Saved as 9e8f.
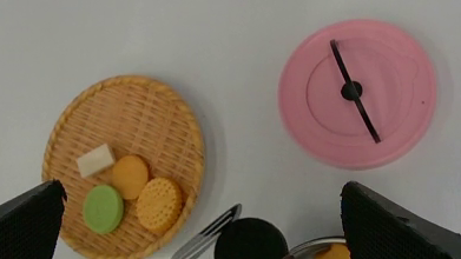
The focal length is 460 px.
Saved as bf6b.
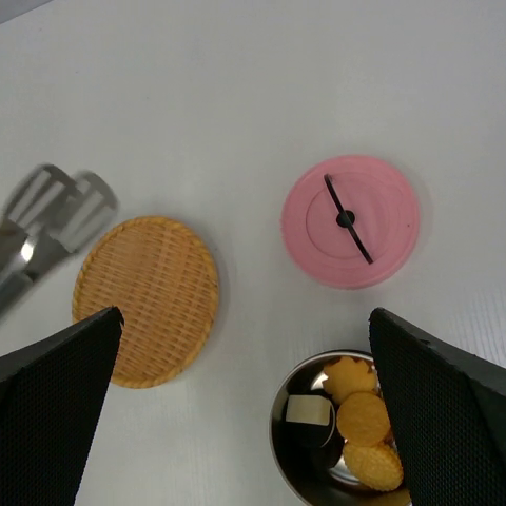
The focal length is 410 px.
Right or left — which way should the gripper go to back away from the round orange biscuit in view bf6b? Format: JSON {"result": "left"}
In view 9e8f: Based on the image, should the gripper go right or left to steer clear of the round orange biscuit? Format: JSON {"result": "right"}
